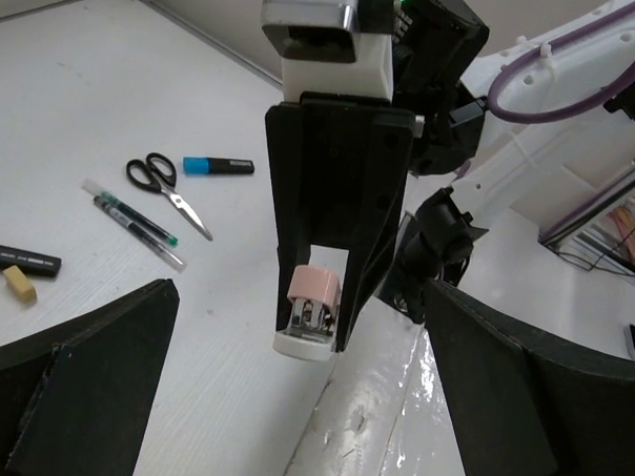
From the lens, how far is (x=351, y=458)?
44.1 cm

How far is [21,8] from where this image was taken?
2.197 ft

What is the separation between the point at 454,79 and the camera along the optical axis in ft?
0.912

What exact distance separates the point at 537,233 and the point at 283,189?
29.91 inches

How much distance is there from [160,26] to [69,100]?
283 millimetres

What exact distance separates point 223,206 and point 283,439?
1.027 feet

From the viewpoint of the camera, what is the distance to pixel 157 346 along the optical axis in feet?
0.431

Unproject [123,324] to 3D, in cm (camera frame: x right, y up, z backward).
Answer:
(-5.2, -2.3, -10.8)

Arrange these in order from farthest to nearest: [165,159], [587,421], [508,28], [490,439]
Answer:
[508,28], [165,159], [490,439], [587,421]

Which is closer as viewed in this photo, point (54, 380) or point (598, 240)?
point (54, 380)

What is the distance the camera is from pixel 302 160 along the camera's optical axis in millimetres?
217

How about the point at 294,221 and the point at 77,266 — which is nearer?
the point at 294,221

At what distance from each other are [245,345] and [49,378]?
1.334 ft

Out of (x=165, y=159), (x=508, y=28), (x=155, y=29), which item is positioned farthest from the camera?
(x=155, y=29)

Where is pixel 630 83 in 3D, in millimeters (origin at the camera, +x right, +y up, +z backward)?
(265, 131, -348)

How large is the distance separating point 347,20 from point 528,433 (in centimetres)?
16.2

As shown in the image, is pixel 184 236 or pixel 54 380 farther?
pixel 184 236

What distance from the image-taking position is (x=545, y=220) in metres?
0.819

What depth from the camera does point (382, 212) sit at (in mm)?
215

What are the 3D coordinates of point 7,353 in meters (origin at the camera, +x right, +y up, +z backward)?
(-0.062, -0.023, -0.081)

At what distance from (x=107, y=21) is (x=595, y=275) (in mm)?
1045

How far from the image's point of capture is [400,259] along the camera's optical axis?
62.9 cm

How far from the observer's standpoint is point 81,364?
0.089 meters
